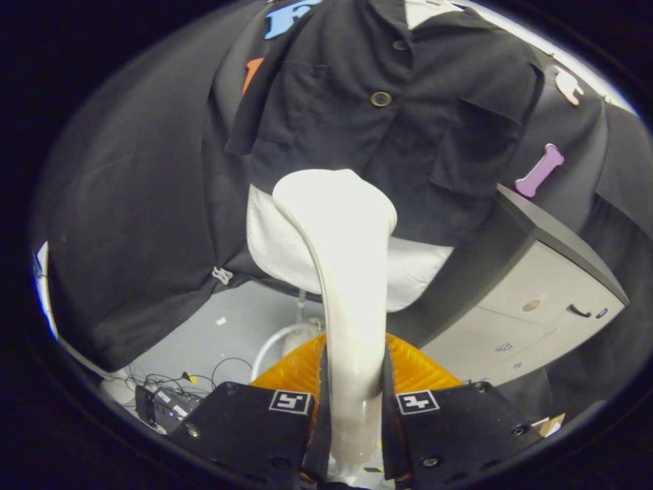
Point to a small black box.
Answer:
[166,405]

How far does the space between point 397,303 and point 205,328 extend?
759 mm

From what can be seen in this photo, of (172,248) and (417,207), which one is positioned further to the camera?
(172,248)

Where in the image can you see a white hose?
(273, 340)

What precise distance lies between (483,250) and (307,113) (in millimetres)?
344

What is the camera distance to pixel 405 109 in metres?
0.189

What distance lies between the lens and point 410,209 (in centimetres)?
25.8

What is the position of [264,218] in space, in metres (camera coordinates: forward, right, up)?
(0.334, -0.098, 0.047)

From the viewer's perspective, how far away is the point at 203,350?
2.032ft

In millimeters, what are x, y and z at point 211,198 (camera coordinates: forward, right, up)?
(861, -519, 235)

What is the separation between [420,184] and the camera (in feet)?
0.787

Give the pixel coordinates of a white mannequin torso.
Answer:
(273,245)

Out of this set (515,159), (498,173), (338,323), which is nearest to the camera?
(338,323)

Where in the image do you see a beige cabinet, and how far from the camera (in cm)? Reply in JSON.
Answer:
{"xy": [530, 306], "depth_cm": 21.1}

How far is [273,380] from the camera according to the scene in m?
0.082

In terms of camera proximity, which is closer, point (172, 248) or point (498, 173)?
point (498, 173)

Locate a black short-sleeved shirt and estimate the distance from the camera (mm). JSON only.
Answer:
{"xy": [394, 116], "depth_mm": 197}

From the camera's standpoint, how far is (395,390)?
2.77 inches

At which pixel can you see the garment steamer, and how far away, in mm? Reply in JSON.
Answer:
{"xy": [343, 272], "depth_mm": 120}

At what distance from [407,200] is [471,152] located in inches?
4.48

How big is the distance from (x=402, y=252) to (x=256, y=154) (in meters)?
0.275

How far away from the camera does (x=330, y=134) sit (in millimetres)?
234

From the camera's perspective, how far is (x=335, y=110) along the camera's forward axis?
217 mm
